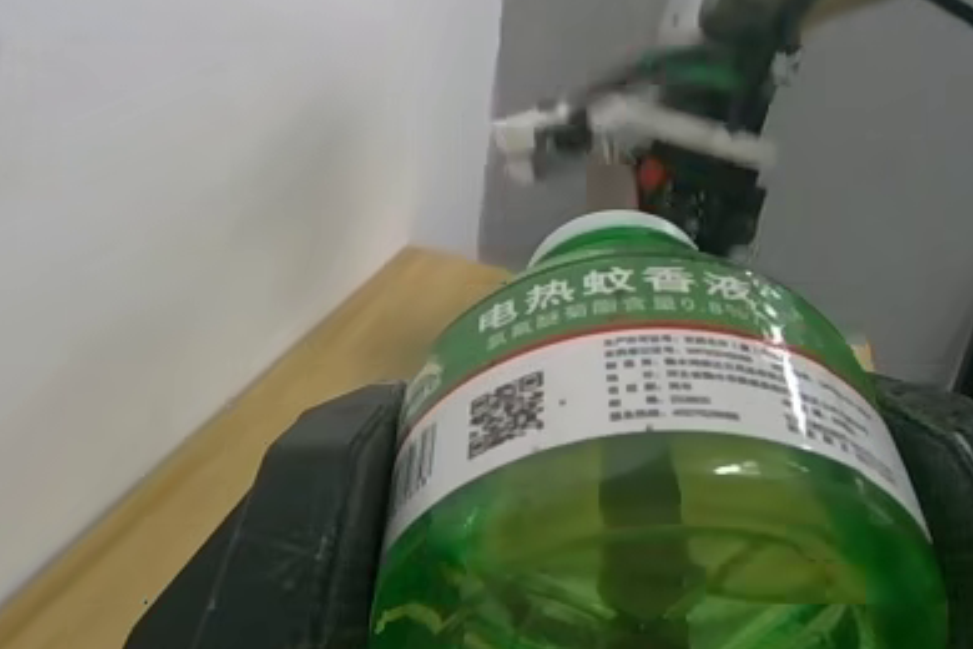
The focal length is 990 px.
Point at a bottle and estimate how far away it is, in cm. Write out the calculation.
Pixel: (659, 592)
Endpoints: (395, 476), (930, 558)
Apparent size = sqrt((930 - 395)^2 + (558 - 476)^2) = 541 px
Real size ≈ 3.9 cm
Distance from the camera = focal length * real size / apparent size = 990 * 3.9 / 541 = 7.1 cm
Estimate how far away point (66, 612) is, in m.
0.322
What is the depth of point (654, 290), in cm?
7.6
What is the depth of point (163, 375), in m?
0.383
